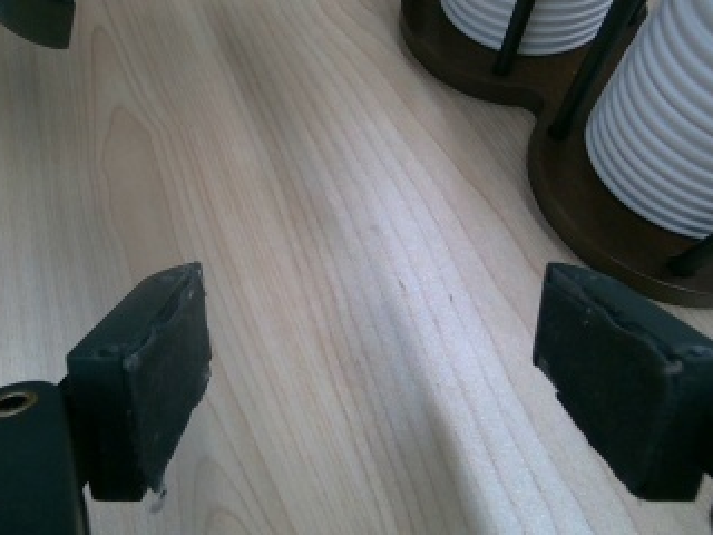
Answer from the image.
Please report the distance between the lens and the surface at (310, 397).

about 15.6 centimetres

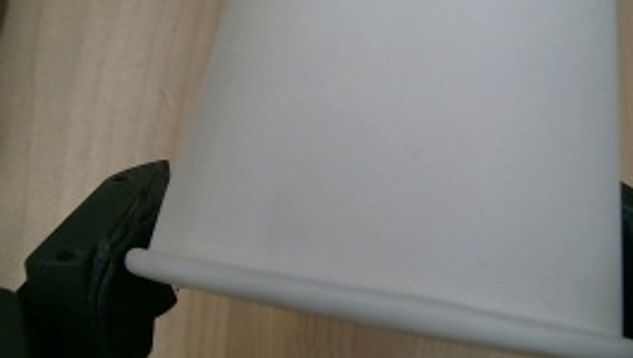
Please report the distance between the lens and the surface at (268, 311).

about 16.7 centimetres

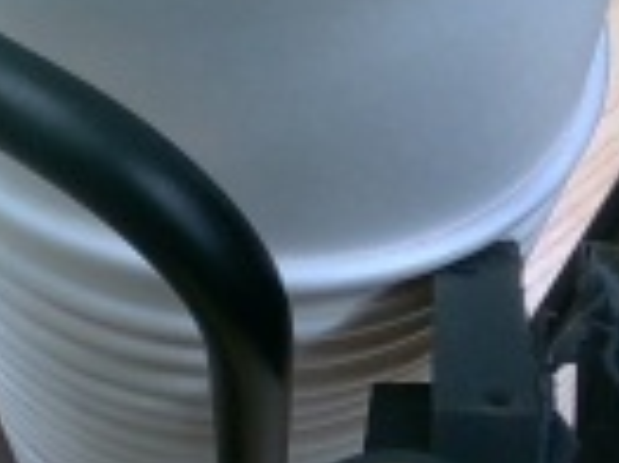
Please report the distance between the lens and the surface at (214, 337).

about 7.5 centimetres

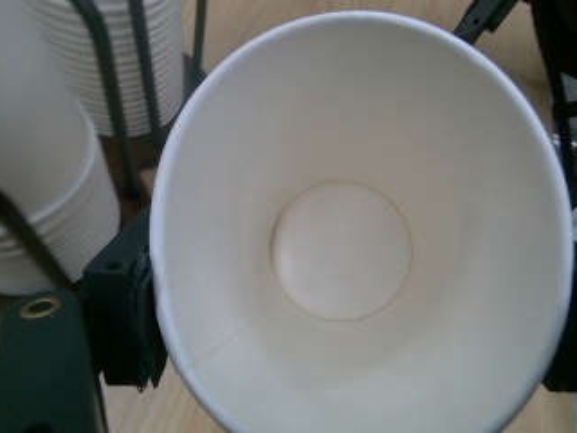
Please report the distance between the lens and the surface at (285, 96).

about 8.7 centimetres

